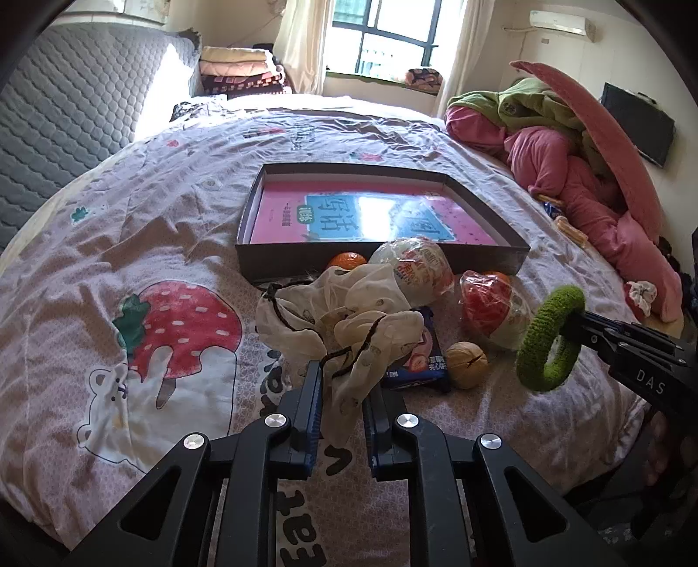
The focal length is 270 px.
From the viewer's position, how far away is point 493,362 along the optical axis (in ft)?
0.611

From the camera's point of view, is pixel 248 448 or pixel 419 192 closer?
pixel 248 448

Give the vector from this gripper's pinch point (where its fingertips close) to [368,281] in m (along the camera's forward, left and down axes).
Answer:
(0.003, -0.012, -0.044)

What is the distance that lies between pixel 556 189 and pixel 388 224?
61.6 centimetres

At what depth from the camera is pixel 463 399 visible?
160 mm

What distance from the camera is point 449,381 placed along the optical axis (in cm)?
16.5

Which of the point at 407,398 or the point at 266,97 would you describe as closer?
the point at 407,398

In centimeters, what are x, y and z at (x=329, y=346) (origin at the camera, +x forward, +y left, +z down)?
(12.4, 0.7, 2.2)

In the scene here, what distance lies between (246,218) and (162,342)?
0.145m

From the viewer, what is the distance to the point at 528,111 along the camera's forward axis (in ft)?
1.989

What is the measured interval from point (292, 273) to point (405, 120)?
3.252 ft

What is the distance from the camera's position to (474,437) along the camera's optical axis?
0.138 meters

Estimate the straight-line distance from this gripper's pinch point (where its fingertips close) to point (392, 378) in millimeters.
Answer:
40

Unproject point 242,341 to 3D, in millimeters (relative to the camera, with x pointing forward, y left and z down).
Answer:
(171, 69, 28)

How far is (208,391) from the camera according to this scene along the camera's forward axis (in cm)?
14.1

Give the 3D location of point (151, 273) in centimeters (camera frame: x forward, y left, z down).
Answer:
(19.7, 17.5, -2.4)

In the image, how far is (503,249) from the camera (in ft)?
0.793

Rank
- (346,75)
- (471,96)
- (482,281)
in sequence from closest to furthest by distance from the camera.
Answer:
(482,281), (471,96), (346,75)

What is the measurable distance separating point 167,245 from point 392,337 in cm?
27.1

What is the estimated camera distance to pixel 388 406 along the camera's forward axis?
0.292 feet

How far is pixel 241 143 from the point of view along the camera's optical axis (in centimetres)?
47.1

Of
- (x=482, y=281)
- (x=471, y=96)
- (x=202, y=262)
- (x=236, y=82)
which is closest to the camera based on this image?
(x=482, y=281)

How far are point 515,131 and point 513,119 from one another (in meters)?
0.048

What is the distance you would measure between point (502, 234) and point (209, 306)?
0.334 meters

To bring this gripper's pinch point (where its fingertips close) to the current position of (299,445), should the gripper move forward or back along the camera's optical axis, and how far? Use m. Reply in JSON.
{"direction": "back", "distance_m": 0.060}

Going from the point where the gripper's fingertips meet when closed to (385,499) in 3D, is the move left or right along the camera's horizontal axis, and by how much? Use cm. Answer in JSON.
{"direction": "right", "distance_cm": 2.2}

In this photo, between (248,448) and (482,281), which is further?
(482,281)
